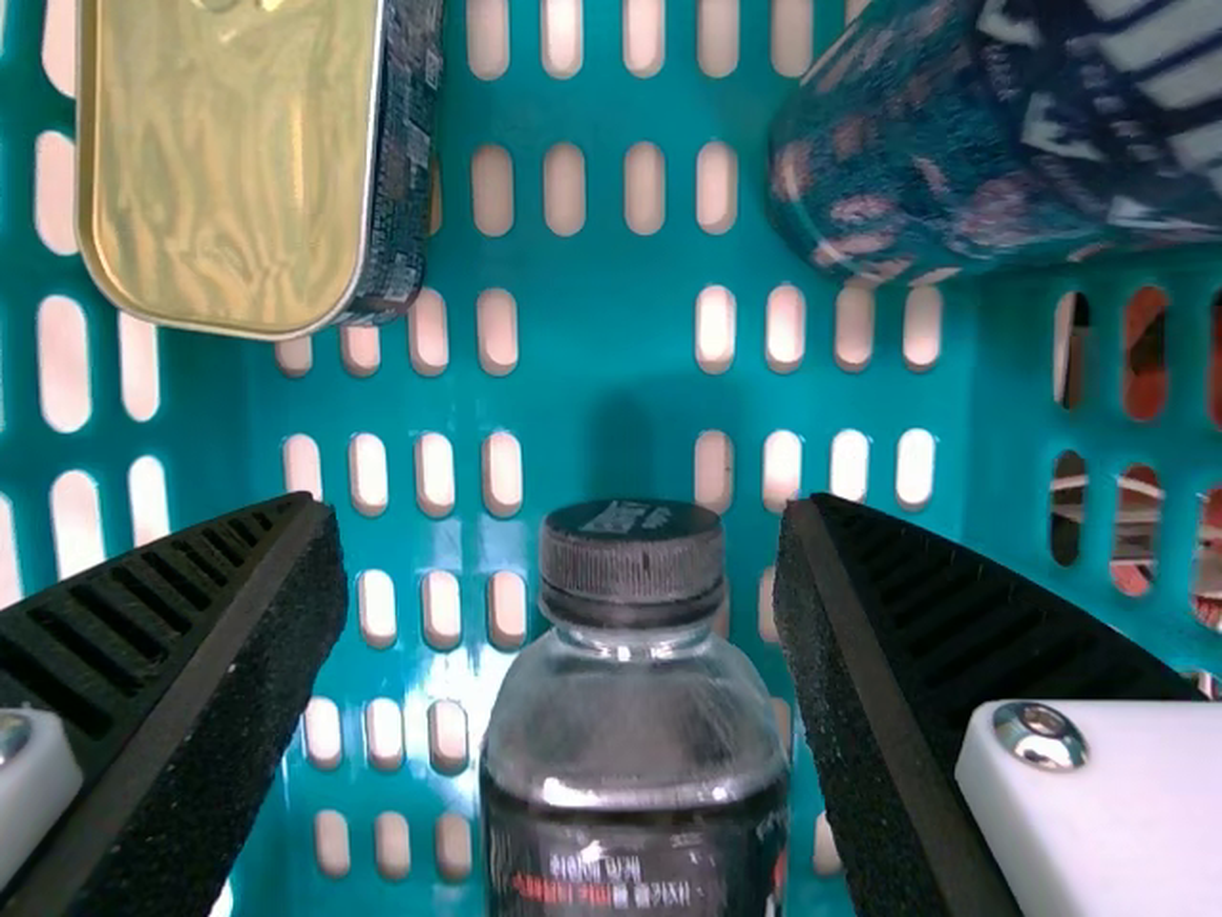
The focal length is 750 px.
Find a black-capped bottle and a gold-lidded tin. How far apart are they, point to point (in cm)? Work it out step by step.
Black-capped bottle: at (634, 767), depth ≈ 14.0 cm
Gold-lidded tin: at (228, 153), depth ≈ 13.7 cm
Gap in the image plane ≈ 13.7 cm
Depth gap = 14.0 − 13.7 = 0.3 cm
Straight-line distance = √(gap in the image plane² + depth gap²) = √(13.7² + 0.3²) = 13.7 cm
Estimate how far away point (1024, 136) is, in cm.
8.5
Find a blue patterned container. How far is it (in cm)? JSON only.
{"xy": [953, 172], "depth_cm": 10.3}
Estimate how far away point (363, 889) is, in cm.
21.8
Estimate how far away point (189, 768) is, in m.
0.07
